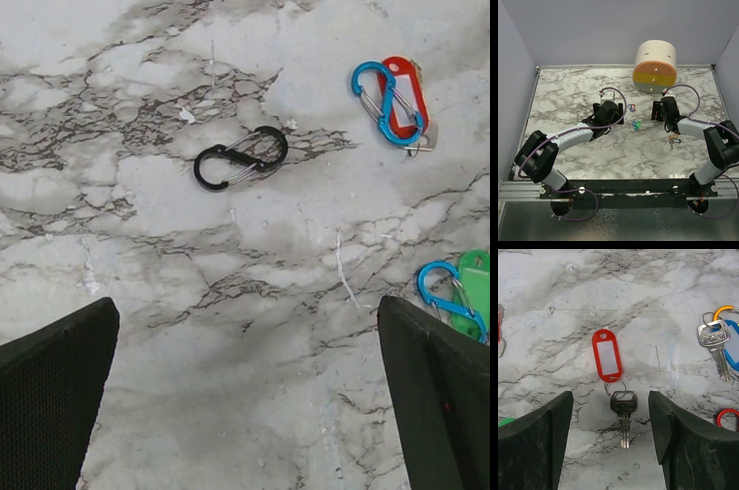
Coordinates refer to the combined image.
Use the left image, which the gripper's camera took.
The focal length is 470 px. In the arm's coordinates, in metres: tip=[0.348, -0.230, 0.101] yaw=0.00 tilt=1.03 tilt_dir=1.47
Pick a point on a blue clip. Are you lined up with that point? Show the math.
Blue clip: pixel (463, 295)
Spot straight below the gripper: (228, 312)
Offset right in the image ≈ 0.127 m
Offset up in the image ≈ 0.008 m
Image right, in the arm's axes = (cos(yaw), sin(yaw)) = (cos(0.00), sin(0.00)) = (1.000, 0.000)
Image up, in the arm's axes = (-sin(yaw), cos(yaw)) = (0.000, 1.000)
Move = offset right * image right + offset up * image up = 0.127 * (1.000, 0.000) + 0.008 * (0.000, 1.000) = (0.127, 0.008) m
Target = tip + move = (0.348, -0.230) + (0.127, 0.008) = (0.475, -0.222) m
Length of the move = sqrt(0.127^2 + 0.008^2) = 0.127 m
Lined up (within 0.02 m)? 0.127 >= 0.02, so no
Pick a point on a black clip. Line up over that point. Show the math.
Black clip: pixel (240, 157)
Spot straight below the gripper: (228, 312)
Offset right in the image ≈ 0.005 m
Offset up in the image ≈ 0.077 m
Image right, in the arm's axes = (cos(yaw), sin(yaw)) = (cos(0.00), sin(0.00)) = (1.000, 0.000)
Image up, in the arm's axes = (-sin(yaw), cos(yaw)) = (0.000, 1.000)
Move = offset right * image right + offset up * image up = 0.005 * (1.000, 0.000) + 0.077 * (0.000, 1.000) = (0.005, 0.077) m
Target = tip + move = (0.348, -0.230) + (0.005, 0.077) = (0.353, -0.153) m
Length of the move = sqrt(0.005^2 + 0.077^2) = 0.077 m
Lined up before moving (within 0.02 m)? 0.077 >= 0.02, so no
